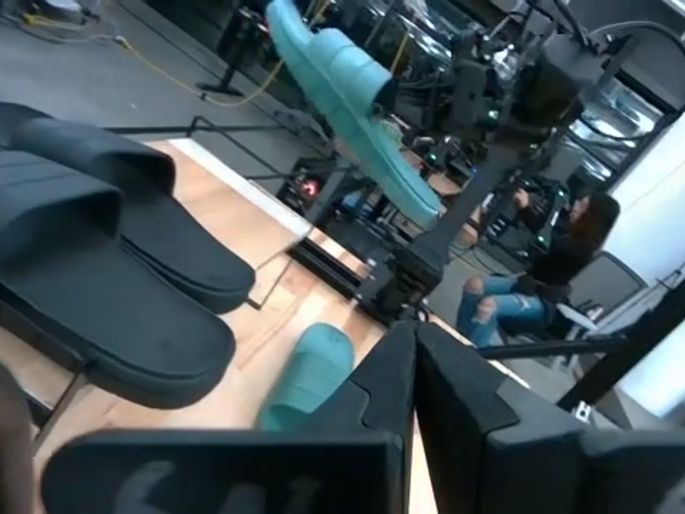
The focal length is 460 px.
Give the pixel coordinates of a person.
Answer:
(564,264)

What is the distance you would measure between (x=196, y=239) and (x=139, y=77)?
4.082 meters

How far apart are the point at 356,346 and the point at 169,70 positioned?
444.5cm

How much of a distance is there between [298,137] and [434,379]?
5292mm

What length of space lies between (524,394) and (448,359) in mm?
17

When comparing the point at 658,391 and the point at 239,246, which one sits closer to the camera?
the point at 239,246

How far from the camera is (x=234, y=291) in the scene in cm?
35.2

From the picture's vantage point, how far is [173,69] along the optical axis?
4514 millimetres

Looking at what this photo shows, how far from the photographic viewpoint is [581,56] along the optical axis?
455 millimetres

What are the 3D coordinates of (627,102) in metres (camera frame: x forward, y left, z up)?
(4.259, -2.746, 1.495)

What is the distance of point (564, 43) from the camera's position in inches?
18.14

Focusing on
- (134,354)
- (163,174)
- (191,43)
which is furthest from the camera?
(191,43)

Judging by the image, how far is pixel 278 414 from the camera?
493 mm

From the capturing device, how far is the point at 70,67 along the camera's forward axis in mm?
3251

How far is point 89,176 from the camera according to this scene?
300mm

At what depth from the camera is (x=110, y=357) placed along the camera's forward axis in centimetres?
25.2

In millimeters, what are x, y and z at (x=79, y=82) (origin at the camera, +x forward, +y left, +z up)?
(3158, 1730, 1153)

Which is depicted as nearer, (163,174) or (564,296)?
(163,174)
